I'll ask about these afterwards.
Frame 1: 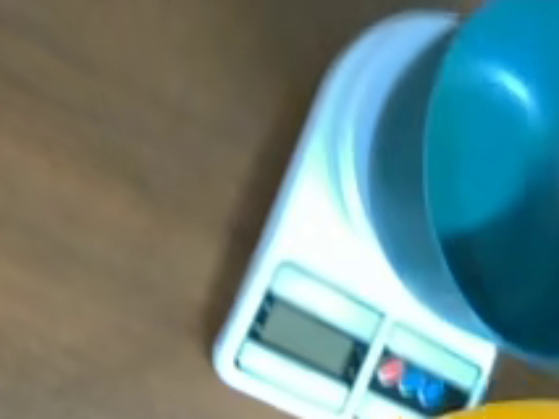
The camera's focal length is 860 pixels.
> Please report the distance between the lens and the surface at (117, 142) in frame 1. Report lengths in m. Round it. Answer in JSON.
{"result_m": 0.38}
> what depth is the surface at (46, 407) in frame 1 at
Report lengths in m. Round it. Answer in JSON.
{"result_m": 0.35}
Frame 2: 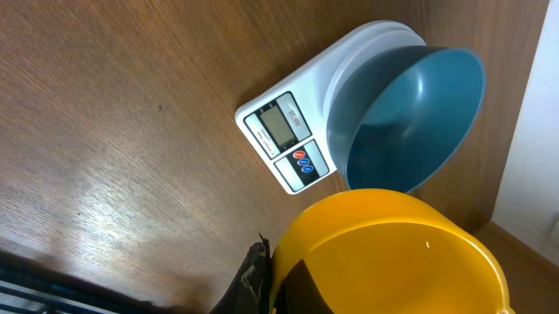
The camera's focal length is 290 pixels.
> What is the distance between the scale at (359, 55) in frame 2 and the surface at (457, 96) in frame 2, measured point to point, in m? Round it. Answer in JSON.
{"result_m": 0.12}
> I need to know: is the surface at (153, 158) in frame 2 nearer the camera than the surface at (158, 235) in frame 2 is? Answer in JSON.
{"result": true}
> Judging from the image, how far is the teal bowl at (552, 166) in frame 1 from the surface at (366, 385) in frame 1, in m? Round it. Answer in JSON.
{"result_m": 0.15}
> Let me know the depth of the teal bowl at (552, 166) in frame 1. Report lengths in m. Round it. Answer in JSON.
{"result_m": 0.46}
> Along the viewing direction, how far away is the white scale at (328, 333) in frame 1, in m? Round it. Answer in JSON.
{"result_m": 0.41}
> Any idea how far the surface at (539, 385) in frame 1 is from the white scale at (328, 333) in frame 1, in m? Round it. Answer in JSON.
{"result_m": 0.17}
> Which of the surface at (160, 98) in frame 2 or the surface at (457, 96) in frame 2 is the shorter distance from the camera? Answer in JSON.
{"result": "surface at (160, 98) in frame 2"}
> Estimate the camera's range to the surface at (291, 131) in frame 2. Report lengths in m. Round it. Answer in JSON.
{"result_m": 0.31}
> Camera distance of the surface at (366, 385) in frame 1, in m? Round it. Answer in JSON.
{"result_m": 0.42}
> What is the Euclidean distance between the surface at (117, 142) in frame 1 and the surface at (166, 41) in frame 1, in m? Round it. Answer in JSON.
{"result_m": 0.05}
